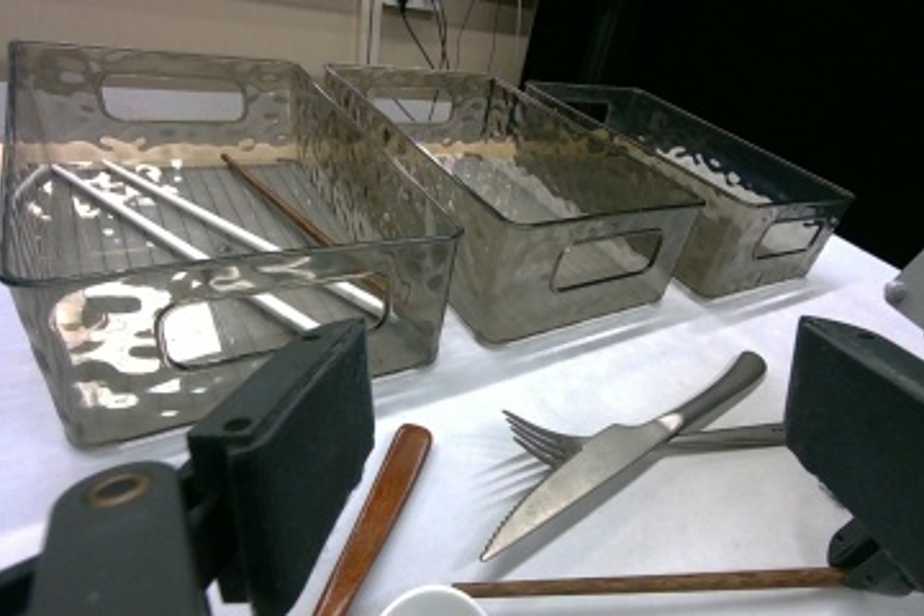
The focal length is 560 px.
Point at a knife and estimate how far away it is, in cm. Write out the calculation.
Location: (622, 442)
Edge pixels: (604, 432), (627, 466)
Apparent size = √((627 - 604)² + (466 - 432)²) = 41 px
Real size ≈ 1.8 cm
Depth = focal length · real size / apparent size = 560 · 1.8 / 41 = 24.6 cm
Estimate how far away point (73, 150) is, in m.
0.358
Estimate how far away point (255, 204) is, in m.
0.370
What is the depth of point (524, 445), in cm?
24.6
